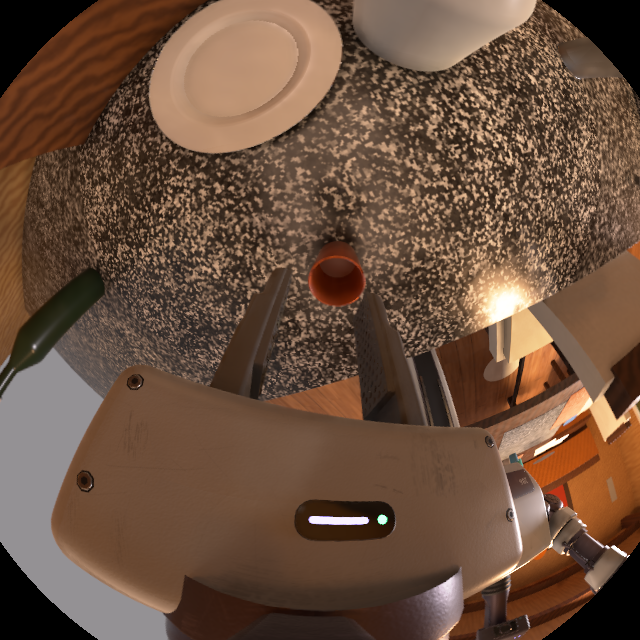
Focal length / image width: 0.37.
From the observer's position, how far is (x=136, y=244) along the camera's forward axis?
0.27m

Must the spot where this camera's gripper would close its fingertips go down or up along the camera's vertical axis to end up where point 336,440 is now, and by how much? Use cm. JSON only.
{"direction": "down", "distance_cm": 4.5}

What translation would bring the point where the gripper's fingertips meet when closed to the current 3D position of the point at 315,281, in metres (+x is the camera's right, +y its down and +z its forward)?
(-0.008, -0.020, 0.101)

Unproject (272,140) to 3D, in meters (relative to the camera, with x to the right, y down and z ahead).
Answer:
(-0.050, -0.187, 0.192)

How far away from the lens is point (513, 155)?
159mm

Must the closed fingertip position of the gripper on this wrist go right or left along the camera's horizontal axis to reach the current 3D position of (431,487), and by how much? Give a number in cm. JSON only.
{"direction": "right", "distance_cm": 2.1}

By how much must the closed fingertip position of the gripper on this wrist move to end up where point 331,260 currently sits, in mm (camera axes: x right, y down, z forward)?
(10, -49, 121)

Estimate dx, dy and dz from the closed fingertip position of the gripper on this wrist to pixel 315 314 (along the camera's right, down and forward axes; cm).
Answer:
(-0.9, 1.3, 18.1)

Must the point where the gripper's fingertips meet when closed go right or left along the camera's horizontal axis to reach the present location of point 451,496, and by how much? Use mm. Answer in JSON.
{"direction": "right", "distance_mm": 26}

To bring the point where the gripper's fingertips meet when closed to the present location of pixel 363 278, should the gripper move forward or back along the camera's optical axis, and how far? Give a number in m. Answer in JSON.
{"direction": "forward", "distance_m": 0.075}

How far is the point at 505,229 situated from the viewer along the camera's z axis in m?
0.22

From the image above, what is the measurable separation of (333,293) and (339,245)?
53 millimetres

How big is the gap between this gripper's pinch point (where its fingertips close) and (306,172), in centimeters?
15.2

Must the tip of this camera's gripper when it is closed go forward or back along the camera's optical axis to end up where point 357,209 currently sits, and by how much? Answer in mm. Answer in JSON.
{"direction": "forward", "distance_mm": 89}

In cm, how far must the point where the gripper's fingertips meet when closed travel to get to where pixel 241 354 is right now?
8.6

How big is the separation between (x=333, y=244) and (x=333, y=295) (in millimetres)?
56

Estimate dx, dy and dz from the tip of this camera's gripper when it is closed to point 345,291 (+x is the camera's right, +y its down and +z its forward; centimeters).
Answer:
(2.5, -1.1, 10.9)

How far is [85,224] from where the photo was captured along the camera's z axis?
0.24 m

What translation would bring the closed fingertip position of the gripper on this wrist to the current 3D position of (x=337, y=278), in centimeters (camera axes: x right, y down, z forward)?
(1.8, -2.9, 13.2)

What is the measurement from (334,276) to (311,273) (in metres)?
0.06
